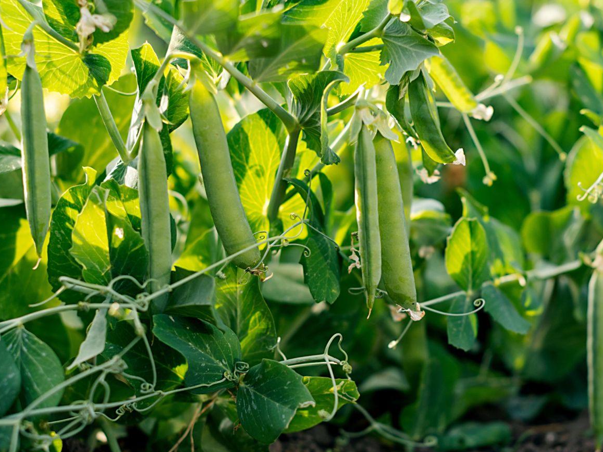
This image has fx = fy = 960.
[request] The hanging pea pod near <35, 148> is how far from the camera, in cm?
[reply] About 34.6 centimeters.
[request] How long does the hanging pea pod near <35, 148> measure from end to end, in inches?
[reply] About 3.2 inches.
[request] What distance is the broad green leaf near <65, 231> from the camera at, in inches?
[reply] About 14.8 inches.
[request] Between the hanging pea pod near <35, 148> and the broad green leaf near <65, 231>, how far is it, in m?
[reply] About 0.043 meters.
